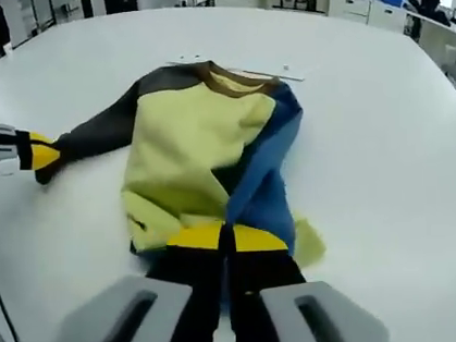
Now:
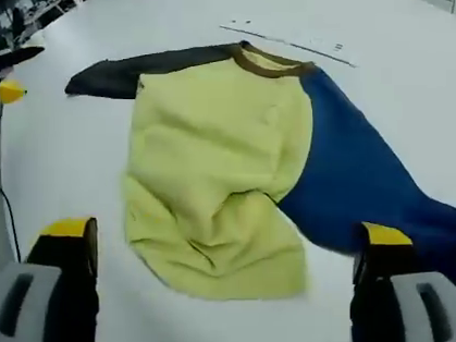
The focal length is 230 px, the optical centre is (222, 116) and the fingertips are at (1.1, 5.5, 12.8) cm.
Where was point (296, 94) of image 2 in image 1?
[268, 107]
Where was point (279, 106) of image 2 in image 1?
[252, 119]
